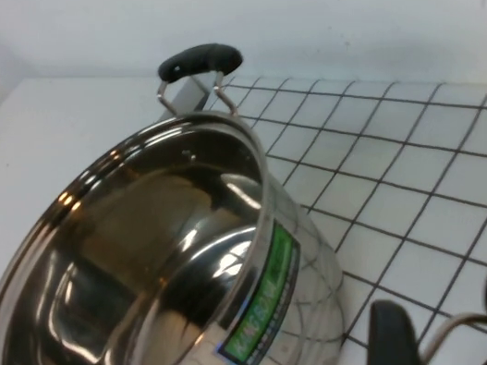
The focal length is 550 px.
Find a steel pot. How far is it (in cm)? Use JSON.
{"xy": [173, 277], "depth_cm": 49.1}
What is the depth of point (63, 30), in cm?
88.8
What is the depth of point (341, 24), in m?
0.496
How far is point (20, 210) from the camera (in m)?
0.823
